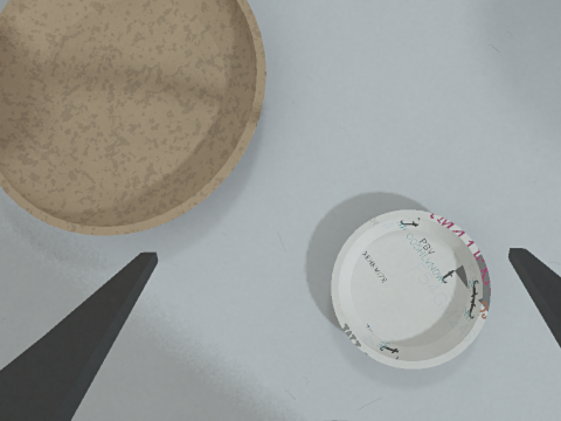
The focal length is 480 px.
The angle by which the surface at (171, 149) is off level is 0 deg.
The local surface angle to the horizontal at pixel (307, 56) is 0 deg.
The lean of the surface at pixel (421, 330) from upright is 90 deg.
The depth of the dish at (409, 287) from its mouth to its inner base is 0.8 cm.
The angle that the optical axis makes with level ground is 76 deg.
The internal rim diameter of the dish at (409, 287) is 6.5 cm.
